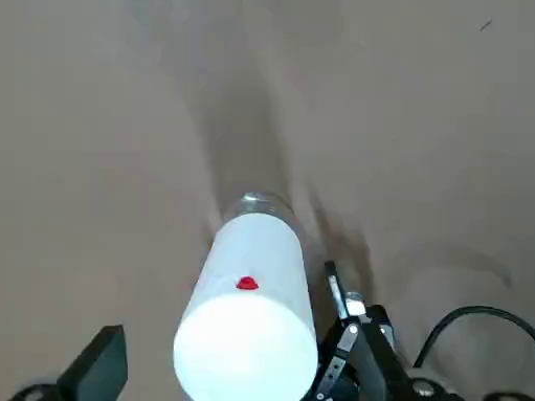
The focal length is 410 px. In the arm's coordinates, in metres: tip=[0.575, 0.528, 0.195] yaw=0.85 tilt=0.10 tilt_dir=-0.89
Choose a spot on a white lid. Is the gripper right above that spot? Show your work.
White lid: at (246, 308)
Where the gripper would land: (245, 326)
Offset right in the image ~ 0.001 m
Offset up in the image ~ 0.011 m
Image right, in the arm's axes = (cos(yaw), sin(yaw)) = (cos(0.85), sin(0.85)) = (0.660, 0.751)
Image up, in the arm's axes = (-sin(yaw), cos(yaw)) = (-0.751, 0.660)
Move = offset right * image right + offset up * image up = 0.001 * (0.660, 0.751) + 0.011 * (-0.751, 0.660) = (-0.008, 0.008) m
New position = tip + move = (0.575, 0.528) + (-0.008, 0.008) = (0.567, 0.536) m
Distance to move = sqrt((-0.008)**2 + 0.008**2) = 0.011 m
Lined up (within 0.02 m)? 0.011 < 0.02, so yes
